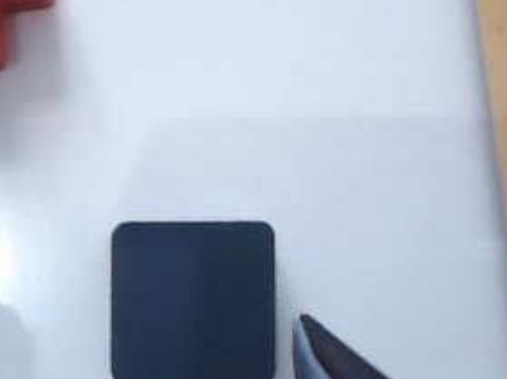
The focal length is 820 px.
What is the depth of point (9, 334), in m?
0.186
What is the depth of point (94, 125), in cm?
18.7
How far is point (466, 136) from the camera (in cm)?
18.3
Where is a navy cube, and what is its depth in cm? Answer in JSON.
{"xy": [192, 293], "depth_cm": 17.2}
